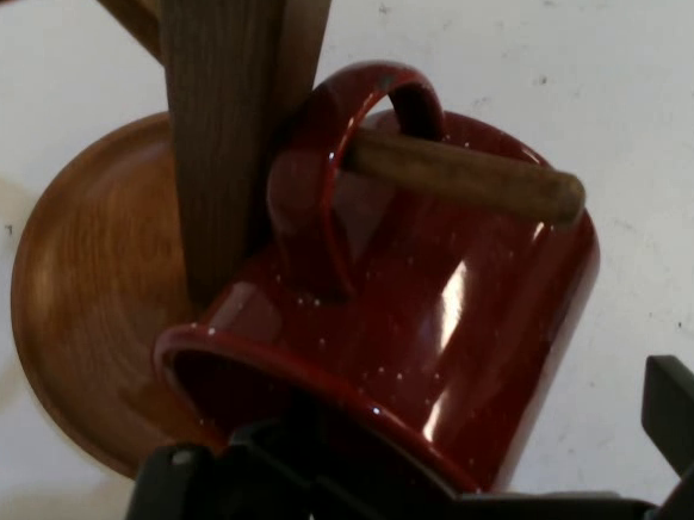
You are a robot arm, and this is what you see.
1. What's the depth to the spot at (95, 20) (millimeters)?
Approximately 315 millimeters.
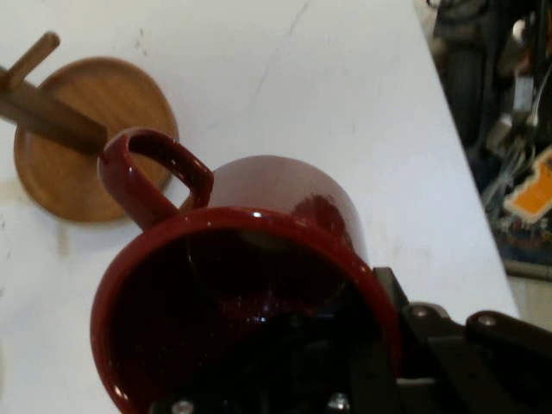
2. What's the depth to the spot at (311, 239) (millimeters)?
Approximately 129 millimeters.
